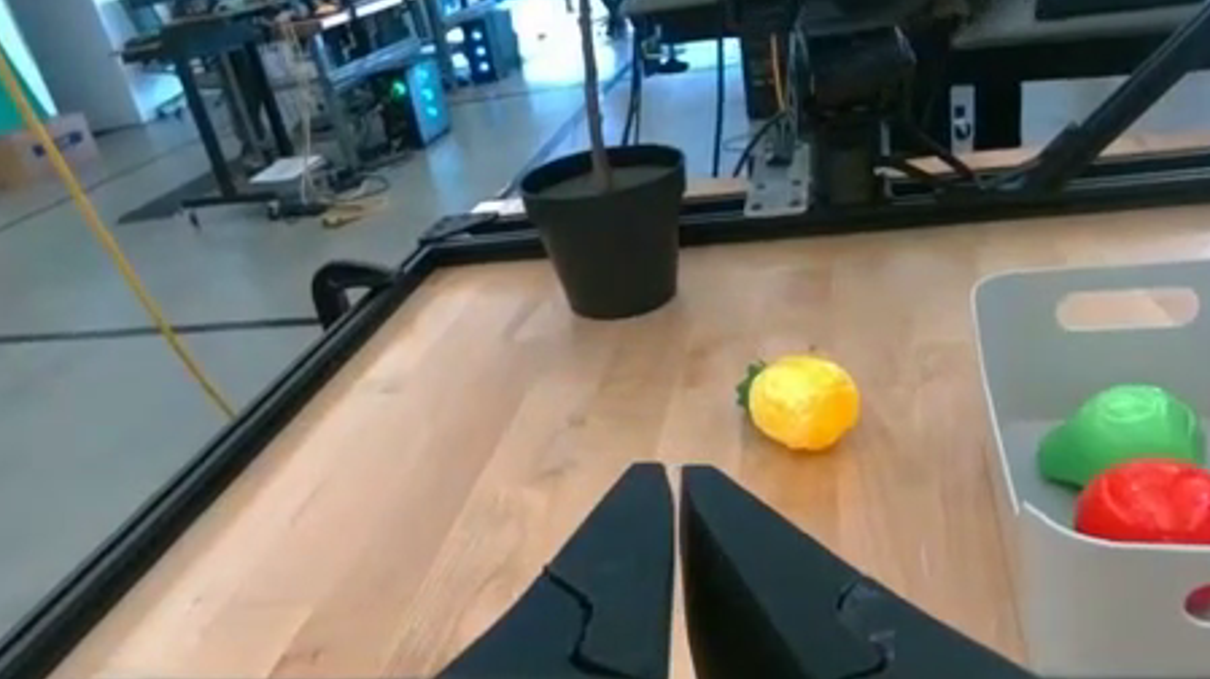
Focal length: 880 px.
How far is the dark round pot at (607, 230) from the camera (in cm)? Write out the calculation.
Actual size ≈ 9.4 cm
Edges: (543, 241), (676, 225)
Apparent size = sqrt((676 - 543)^2 + (241 - 225)^2) = 134 px
Distance from the camera = focal length * actual size / apparent size = 880 * 9.4 / 134 = 61.7 cm
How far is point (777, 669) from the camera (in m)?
0.069
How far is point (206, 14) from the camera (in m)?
3.988
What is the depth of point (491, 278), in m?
0.740
